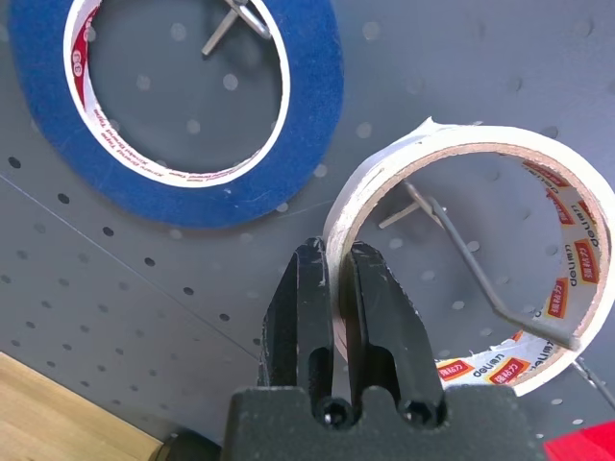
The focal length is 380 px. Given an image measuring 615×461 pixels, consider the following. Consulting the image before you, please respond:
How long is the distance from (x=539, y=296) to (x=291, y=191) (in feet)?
0.426

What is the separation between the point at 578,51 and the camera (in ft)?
0.429

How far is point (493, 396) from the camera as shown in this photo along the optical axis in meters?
0.061

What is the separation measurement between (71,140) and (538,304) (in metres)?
0.220

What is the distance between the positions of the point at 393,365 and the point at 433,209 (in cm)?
10.6

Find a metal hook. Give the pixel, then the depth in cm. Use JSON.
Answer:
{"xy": [479, 279], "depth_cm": 18.0}

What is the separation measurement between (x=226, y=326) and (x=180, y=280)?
36 mm

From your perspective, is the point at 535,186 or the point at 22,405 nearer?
the point at 535,186

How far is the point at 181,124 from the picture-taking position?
0.494 ft

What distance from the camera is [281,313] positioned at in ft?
0.289

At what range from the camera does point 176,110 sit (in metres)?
0.148

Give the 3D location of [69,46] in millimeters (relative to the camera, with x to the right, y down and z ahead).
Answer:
(-82, -65, 132)

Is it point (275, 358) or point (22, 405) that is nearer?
point (275, 358)

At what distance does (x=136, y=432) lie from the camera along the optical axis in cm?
26.0

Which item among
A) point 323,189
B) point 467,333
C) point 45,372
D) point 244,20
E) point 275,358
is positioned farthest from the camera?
point 45,372

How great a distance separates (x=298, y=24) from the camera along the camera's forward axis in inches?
4.93

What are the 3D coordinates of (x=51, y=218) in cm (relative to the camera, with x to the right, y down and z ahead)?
(-12.3, -0.6, 18.3)

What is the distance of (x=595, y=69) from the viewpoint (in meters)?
0.133
